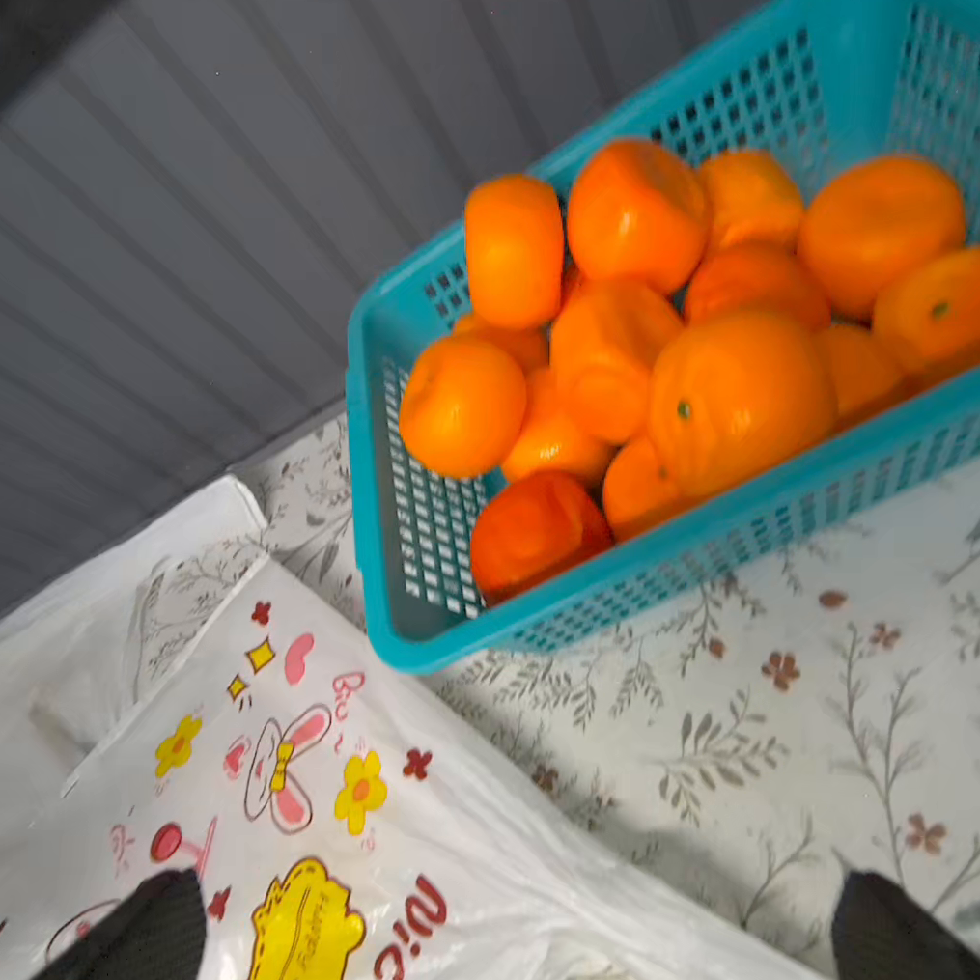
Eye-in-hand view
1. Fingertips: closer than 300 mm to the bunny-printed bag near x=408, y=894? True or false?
true
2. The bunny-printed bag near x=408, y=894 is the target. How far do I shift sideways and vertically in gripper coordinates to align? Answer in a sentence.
In gripper coordinates, pointing the fingers straight at the bunny-printed bag near x=408, y=894 calls for a shift of 57 mm to the left and 189 mm down.
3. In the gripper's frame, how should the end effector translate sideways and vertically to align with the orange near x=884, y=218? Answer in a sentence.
Aligning the claw with the orange near x=884, y=218 in the end effector's frame takes 167 mm to the right and 78 mm up.
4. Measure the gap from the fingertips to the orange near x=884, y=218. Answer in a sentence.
The straight-line distance between the gripper tips and the orange near x=884, y=218 is 331 mm.
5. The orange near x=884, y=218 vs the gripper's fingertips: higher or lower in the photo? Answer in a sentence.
The orange near x=884, y=218 is higher in the photo.
